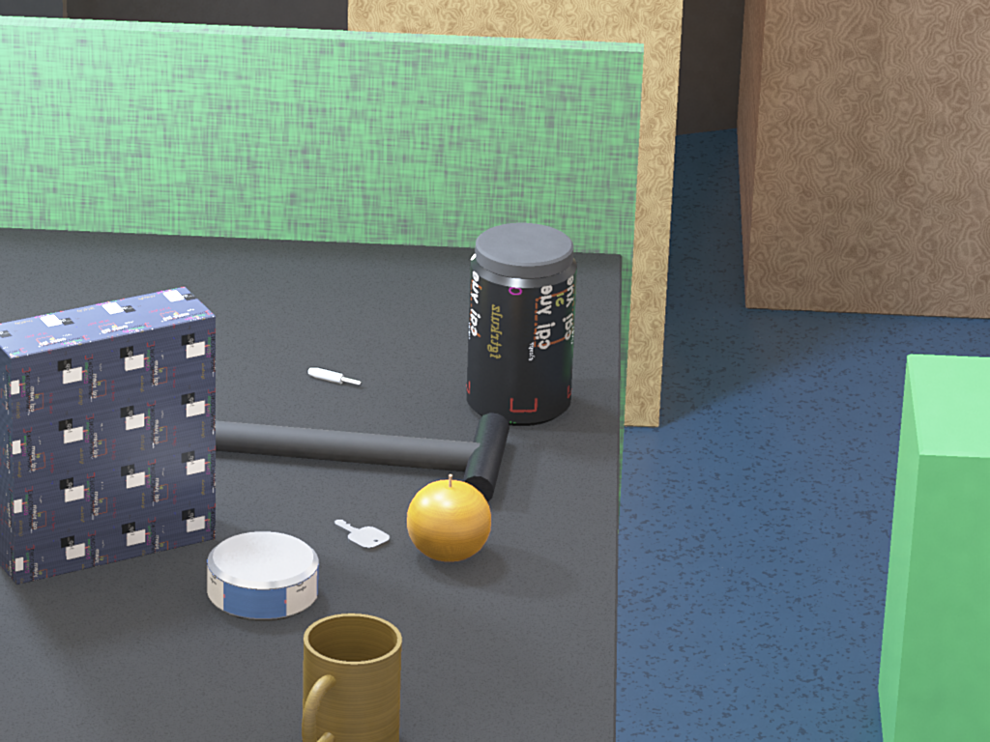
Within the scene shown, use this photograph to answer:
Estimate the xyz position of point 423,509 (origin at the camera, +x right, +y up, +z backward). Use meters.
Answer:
(-0.055, -0.108, -3.193)

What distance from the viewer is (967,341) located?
5.596 m

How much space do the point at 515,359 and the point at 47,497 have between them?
44.8 cm

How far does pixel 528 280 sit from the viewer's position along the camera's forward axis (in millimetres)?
3365

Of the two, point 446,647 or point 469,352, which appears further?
point 469,352

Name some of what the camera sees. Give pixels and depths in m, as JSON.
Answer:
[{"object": "plug", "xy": [332, 377], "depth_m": 3.483}, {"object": "mug", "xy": [351, 680], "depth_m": 2.921}]

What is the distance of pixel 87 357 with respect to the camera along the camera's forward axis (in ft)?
10.208

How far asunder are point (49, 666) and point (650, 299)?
2276mm

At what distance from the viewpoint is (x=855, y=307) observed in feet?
18.549

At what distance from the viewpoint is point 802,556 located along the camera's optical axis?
5053 mm

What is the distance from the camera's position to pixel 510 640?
3.119 meters

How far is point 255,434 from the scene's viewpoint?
3.353 metres

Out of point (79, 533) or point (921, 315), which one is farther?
point (921, 315)

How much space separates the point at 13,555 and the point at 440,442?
38.3 centimetres

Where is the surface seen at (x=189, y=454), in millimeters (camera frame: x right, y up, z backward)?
(-237, -65, -3195)

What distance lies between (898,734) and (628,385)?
91.2cm

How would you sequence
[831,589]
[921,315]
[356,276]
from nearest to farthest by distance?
1. [356,276]
2. [831,589]
3. [921,315]

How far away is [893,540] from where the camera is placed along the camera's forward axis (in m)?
4.649
